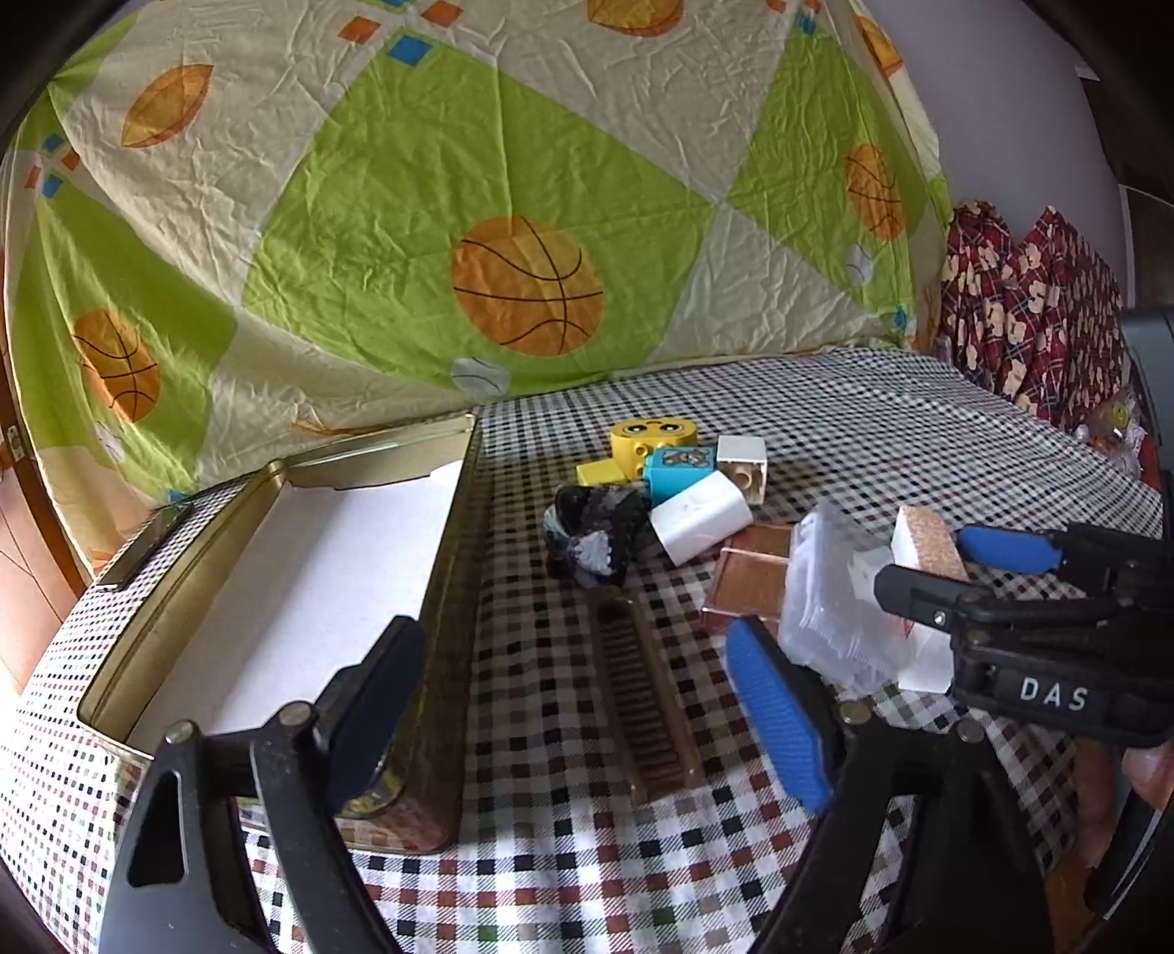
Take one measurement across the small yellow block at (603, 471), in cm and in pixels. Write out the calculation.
Physical size ≈ 2.7 cm
Edge pixels: (576, 473), (621, 470)
Size in the image = √((621 - 576)² + (473 - 470)²) = 45 px
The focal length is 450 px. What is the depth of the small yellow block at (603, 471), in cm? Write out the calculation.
Distance = focal length × physical size / size in the image = 450 × 2.7 / 45 = 27.0 cm
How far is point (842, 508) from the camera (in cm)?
24.9
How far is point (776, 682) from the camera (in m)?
0.078
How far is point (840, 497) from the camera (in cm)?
26.0
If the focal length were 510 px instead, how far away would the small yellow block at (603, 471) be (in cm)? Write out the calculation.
Distance = focal length × physical size / size in the image = 510 × 2.7 / 45 = 30.6 cm
